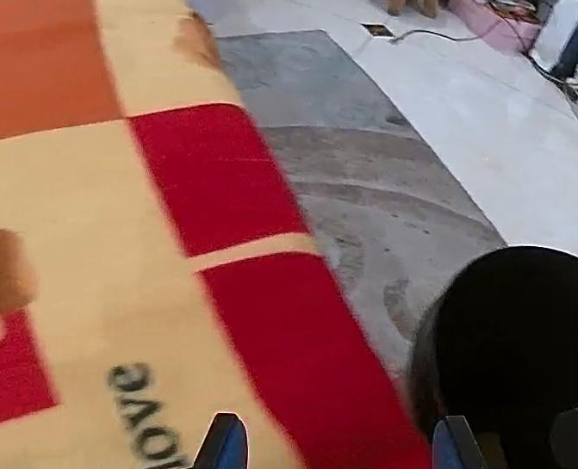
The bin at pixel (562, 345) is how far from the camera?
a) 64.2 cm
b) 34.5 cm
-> b) 34.5 cm
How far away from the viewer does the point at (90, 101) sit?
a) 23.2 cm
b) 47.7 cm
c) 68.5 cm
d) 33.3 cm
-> d) 33.3 cm
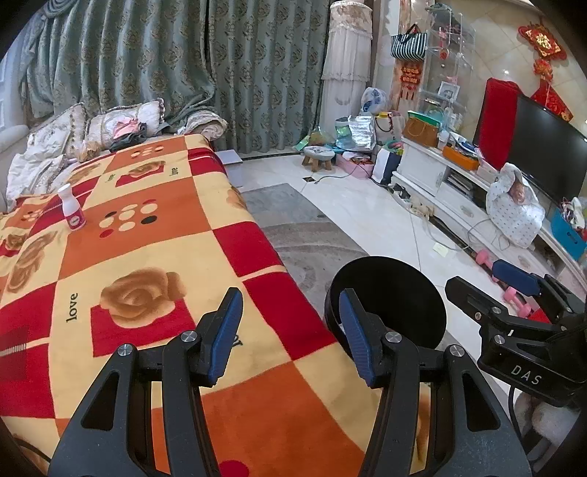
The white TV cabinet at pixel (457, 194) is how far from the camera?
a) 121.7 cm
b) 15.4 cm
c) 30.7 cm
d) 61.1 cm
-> a) 121.7 cm
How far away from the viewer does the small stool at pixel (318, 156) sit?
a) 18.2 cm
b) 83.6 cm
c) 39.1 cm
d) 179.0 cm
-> d) 179.0 cm
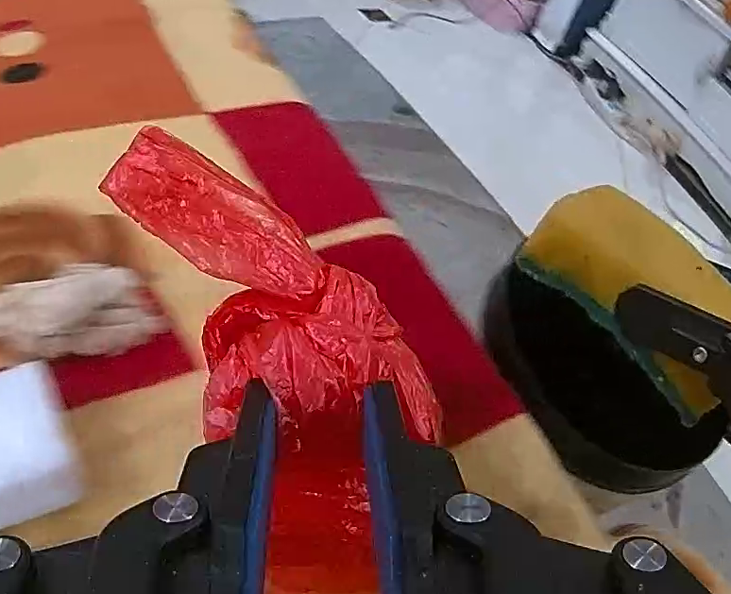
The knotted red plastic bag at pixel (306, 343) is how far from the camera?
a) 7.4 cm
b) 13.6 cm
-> b) 13.6 cm
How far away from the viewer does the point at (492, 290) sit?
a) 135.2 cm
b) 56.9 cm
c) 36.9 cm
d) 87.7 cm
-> c) 36.9 cm
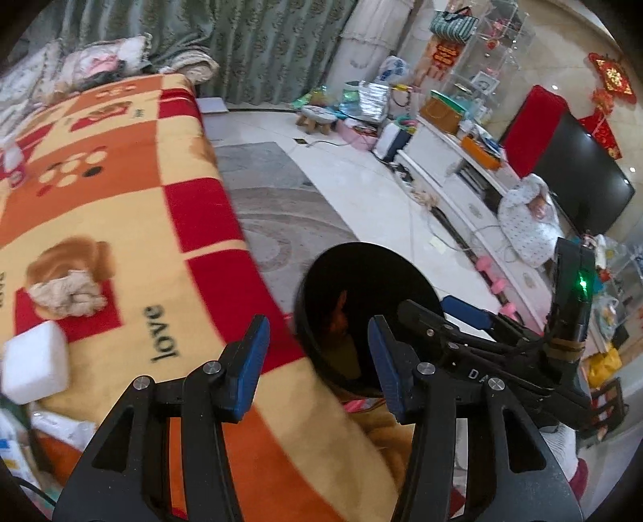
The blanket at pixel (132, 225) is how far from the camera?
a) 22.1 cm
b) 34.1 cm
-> a) 22.1 cm
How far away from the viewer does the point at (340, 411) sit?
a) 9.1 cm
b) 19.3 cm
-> b) 19.3 cm
